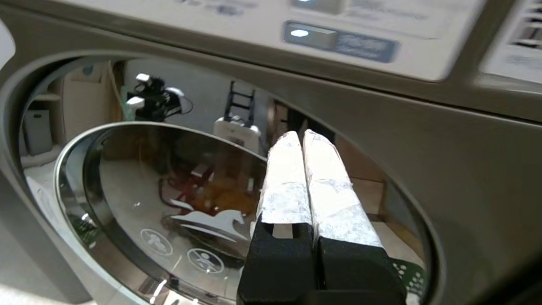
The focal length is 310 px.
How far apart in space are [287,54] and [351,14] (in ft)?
0.15

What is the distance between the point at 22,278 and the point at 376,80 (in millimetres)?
892

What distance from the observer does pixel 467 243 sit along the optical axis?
0.905ft

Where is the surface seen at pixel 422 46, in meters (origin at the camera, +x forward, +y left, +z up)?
(0.176, -0.086, 0.060)

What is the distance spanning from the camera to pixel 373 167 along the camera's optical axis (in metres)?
0.25

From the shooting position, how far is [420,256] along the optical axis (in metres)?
0.31

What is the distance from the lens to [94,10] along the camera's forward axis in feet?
0.72

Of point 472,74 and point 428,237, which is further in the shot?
point 428,237

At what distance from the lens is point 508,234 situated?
256 mm

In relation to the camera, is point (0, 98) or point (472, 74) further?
point (0, 98)

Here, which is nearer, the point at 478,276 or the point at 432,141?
the point at 432,141

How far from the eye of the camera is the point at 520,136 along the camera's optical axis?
198 mm

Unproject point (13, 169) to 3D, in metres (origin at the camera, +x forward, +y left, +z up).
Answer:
(0.409, 0.334, -0.022)

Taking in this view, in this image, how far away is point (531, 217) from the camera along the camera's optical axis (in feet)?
0.79

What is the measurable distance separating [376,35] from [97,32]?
0.646 ft

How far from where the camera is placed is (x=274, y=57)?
0.20m

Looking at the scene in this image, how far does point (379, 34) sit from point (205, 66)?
0.12 metres
